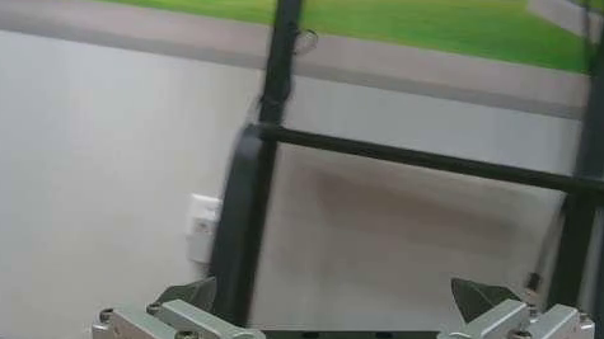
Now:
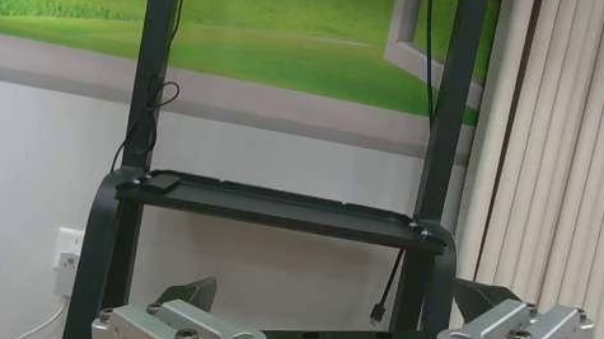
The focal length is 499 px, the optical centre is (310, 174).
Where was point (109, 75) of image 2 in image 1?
[241, 42]
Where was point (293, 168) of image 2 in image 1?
[428, 132]
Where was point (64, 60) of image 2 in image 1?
[199, 28]
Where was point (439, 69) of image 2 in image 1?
[597, 20]
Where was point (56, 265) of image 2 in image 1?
[189, 231]
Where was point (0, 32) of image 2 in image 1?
[142, 5]
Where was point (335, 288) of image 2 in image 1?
[476, 266]
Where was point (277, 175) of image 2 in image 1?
[411, 141]
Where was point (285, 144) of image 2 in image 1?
[419, 106]
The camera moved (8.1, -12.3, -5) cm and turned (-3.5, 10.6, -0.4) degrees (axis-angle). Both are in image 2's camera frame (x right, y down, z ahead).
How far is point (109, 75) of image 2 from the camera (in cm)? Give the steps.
Match in image 1: (241, 42)
Lens distortion: small
Corrected for the turn = (241, 42) rotated by (3.5, -10.6, 0.4) degrees = (142, 1)
Parallax in y = 1 - 75 = -74 px
Pixels from centre = 1 - 174 = -173 px
Depth = (focal length * move down - pixels from centre * move ahead) / parallax = (499 * (-12.3) - (-173) * (-5)) / (-74) = (-6137.7 - 865) / (-74) = -7002.7 / (-74) = 94.6 cm
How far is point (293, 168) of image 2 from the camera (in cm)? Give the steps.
Match in image 1: (428, 132)
Lens distortion: small
Corrected for the turn = (428, 132) rotated by (3.5, -10.6, 0.4) degrees = (334, 103)
Parallax in y = 103 - 168 = -65 px
Pixels from centre = 103 - 174 = -71 px
Depth = (focal length * move down - pixels from centre * move ahead) / parallax = (499 * (-12.3) - (-71) * (-5)) / (-65) = (-6137.7 - 355) / (-65) = -6492.7 / (-65) = 99.9 cm
